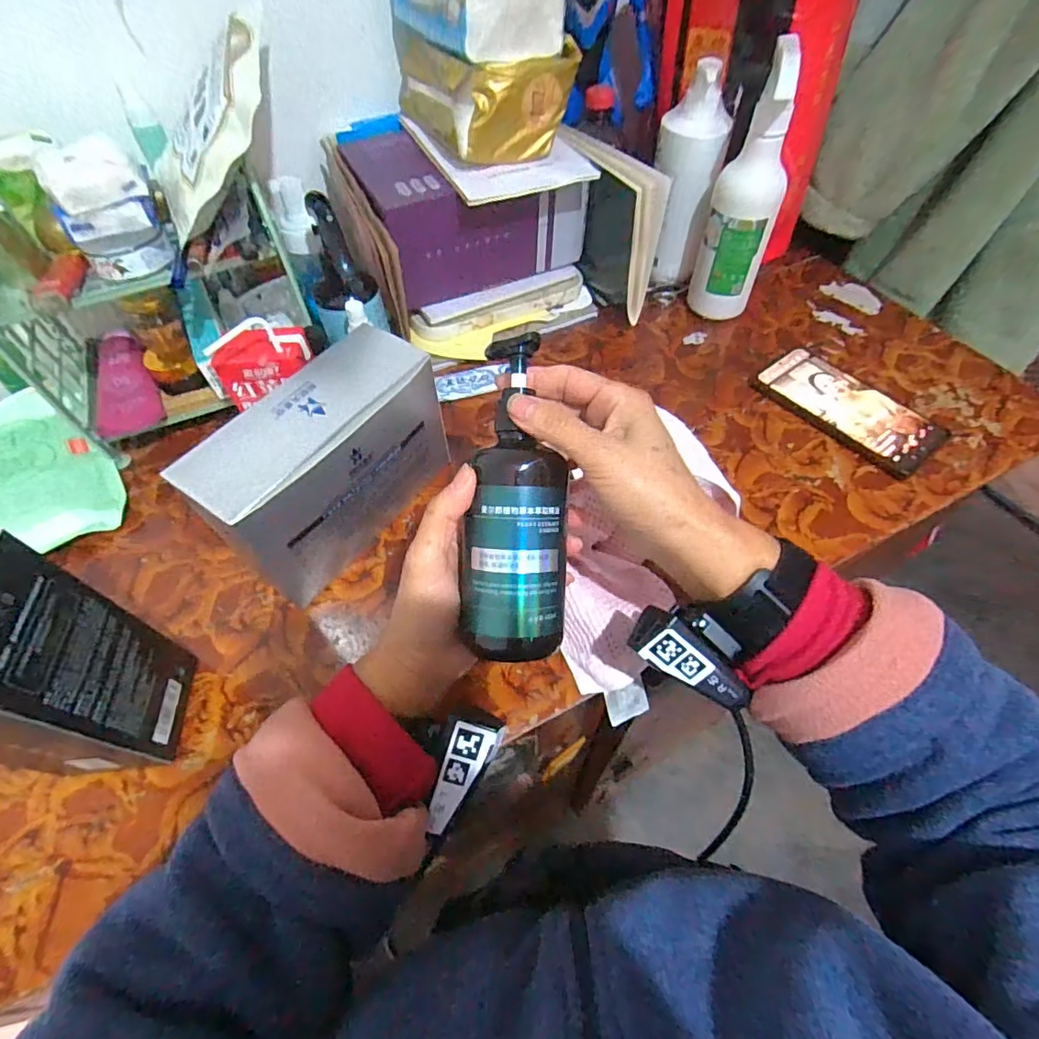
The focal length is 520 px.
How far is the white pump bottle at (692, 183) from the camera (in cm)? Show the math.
Opposite edges: (710, 57), (663, 289)
Real size ≈ 24.5 cm
Apparent size = √((710 − 663)² + (289 − 57)²) = 237 px
Depth = focal length × real size ÷ apparent size = 520 × 24.5 ÷ 237 = 53.8 cm
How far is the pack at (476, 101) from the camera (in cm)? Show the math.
Opposite edges: (398, 59), (580, 59)
Real size ≈ 17.0 cm
Apparent size = 580 − 398 = 182 px
Depth = focal length × real size ÷ apparent size = 520 × 17.0 ÷ 182 = 48.6 cm
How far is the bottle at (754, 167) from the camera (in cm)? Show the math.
Opposite edges: (798, 37), (705, 320)
Real size ≈ 28.8 cm
Apparent size = √((798 − 705)² + (320 − 37)²) = 298 px
Depth = focal length × real size ÷ apparent size = 520 × 28.8 ÷ 298 = 50.3 cm
